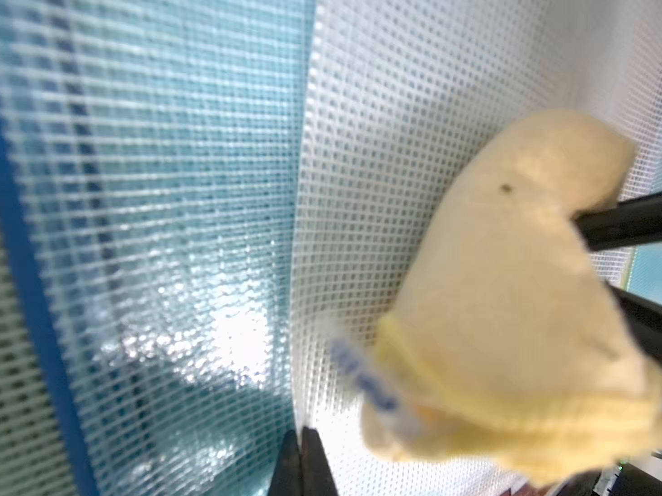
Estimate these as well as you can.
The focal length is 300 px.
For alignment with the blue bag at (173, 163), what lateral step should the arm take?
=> 2.4 cm left
